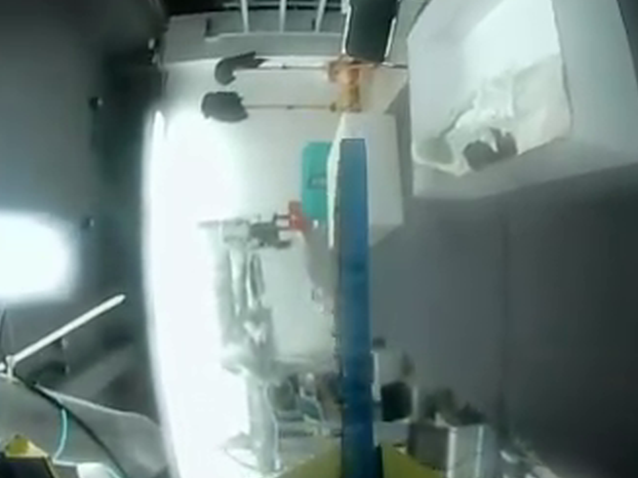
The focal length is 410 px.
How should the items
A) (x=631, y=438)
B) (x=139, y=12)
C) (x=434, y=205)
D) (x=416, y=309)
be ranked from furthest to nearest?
(x=139, y=12)
(x=416, y=309)
(x=434, y=205)
(x=631, y=438)

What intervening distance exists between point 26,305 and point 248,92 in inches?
127.37

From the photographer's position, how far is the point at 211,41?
4542mm

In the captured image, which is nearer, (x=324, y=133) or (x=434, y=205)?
(x=434, y=205)

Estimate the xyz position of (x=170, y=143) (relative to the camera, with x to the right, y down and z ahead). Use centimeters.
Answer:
(-173.7, -114.1, 452.4)

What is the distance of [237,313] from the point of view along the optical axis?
156.0 centimetres

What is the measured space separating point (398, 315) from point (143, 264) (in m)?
4.05

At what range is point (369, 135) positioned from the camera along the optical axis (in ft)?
3.46

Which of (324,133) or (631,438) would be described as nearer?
(631,438)

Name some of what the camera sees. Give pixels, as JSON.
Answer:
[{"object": "insole", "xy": [352, 389]}]

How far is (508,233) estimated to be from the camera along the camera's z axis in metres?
0.53

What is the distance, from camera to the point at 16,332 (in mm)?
2735

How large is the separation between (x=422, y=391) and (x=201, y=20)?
4.82m

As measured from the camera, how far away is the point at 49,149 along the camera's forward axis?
3195mm

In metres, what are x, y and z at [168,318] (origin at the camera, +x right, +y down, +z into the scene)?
(-1.739, 0.867, 4.450)

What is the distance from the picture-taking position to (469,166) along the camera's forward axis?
49.1cm

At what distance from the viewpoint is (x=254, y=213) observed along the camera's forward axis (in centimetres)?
447.2

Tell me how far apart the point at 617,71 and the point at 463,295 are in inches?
18.87
